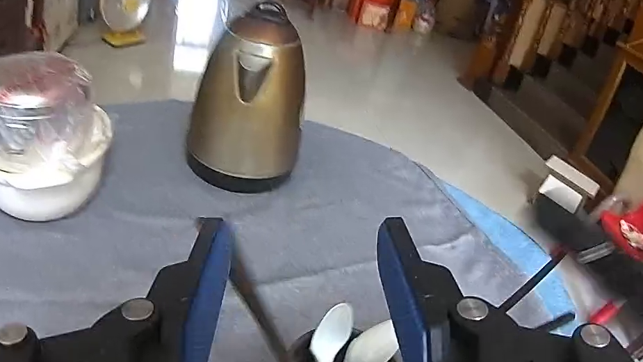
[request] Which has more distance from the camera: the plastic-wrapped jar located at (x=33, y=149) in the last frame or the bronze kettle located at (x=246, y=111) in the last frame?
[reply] the bronze kettle
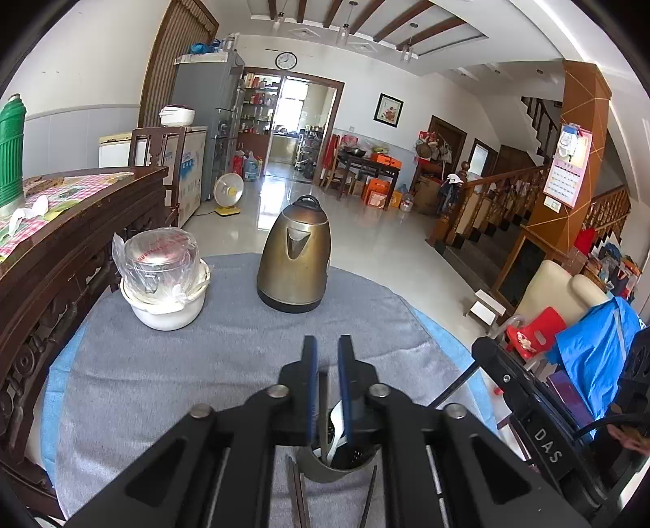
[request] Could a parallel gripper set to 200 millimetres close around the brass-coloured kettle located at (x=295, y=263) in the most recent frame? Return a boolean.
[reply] true
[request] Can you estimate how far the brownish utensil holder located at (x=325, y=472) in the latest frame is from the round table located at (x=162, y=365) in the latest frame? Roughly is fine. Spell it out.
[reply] two hundred ninety-nine millimetres
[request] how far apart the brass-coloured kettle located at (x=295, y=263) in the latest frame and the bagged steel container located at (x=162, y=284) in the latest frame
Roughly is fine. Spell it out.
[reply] two hundred forty-six millimetres
